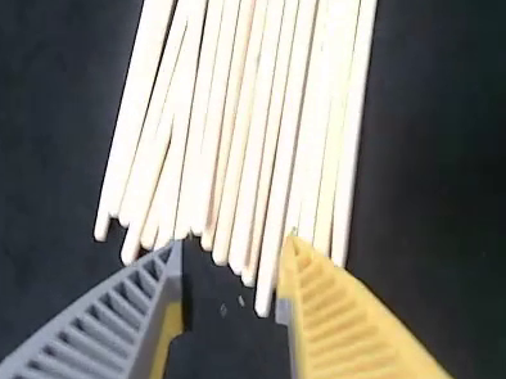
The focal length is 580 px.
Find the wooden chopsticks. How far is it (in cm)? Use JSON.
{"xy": [257, 59], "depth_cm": 21.6}
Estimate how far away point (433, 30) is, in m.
0.205
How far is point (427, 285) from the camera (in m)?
0.202
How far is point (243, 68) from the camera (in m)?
0.218
